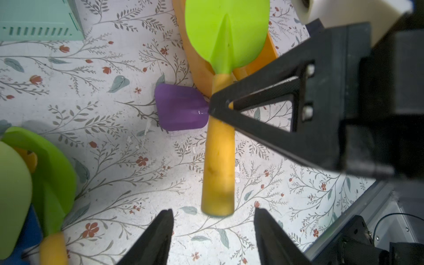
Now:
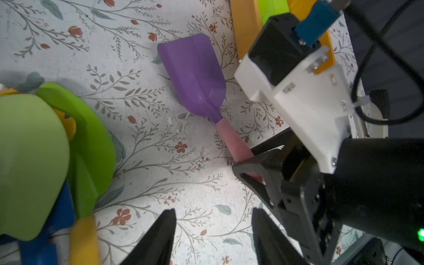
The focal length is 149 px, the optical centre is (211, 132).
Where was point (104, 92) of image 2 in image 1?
[65, 125]
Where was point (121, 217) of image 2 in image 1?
[90, 230]
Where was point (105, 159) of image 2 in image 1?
[68, 182]
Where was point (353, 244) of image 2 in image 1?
[331, 225]
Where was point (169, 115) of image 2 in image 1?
[128, 135]
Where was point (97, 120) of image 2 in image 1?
[58, 151]
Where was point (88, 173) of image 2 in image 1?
[55, 196]
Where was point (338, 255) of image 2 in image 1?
[316, 237]
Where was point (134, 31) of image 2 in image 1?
[89, 69]
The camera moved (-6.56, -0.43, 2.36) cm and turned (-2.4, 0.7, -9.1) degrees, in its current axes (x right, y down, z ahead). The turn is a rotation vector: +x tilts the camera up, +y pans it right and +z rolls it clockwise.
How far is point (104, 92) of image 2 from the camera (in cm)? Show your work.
Same point in image 1: (65, 125)
Lens distortion: small
With the camera's turn undone = (65, 125) rotated by (2.4, -0.7, 9.1) degrees = (64, 95)
Parallax in x = 64 − 104 = -40 px
Pixels from centre = 64 − 211 = -147 px
Depth = (focal length × move right − pixels from centre × move ahead) ÷ parallax = (149 × (-6.56) − (-147) × 2.36) ÷ (-40) = (-977.44 − (-346.92)) ÷ (-40) = -630.52 ÷ (-40) = 15.8 cm
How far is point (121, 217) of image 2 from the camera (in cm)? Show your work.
Same point in image 1: (90, 230)
Lens distortion: small, but non-square pixels can throw off triangulation
Depth ≈ 14.7 cm
